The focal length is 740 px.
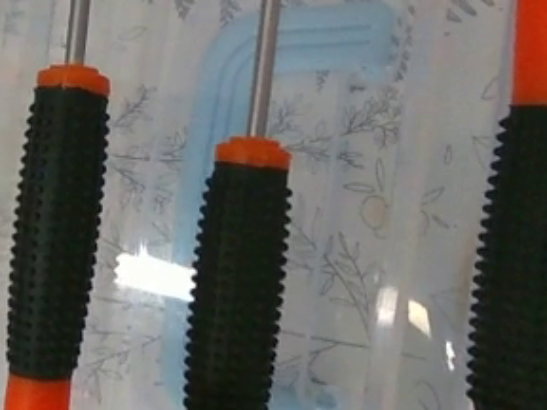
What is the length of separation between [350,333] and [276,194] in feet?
0.404

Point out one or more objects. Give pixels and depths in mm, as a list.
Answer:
- thick screwdriver (544,192): 102 mm
- outer slim screwdriver (56,232): 105 mm

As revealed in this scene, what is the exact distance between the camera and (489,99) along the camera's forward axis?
0.219 m

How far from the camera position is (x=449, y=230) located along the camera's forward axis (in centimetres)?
22.0

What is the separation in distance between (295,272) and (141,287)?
0.047m

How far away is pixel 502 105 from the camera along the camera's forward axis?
0.719 feet

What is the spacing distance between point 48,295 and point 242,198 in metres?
0.031

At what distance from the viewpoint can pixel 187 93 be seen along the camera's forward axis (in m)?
0.223

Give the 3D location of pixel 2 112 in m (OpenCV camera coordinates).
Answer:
(-0.086, -0.029, 0.226)

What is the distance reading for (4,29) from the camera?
0.225m

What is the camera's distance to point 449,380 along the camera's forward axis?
22.1 cm

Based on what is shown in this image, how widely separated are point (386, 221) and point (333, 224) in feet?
0.049

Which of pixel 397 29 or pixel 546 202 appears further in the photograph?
pixel 397 29

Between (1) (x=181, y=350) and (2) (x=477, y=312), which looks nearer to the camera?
(2) (x=477, y=312)

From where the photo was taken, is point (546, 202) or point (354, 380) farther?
point (354, 380)

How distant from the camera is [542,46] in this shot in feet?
0.335

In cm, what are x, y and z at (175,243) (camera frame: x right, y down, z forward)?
(-3.0, 1.2, 22.4)

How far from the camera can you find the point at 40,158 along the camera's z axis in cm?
10.5
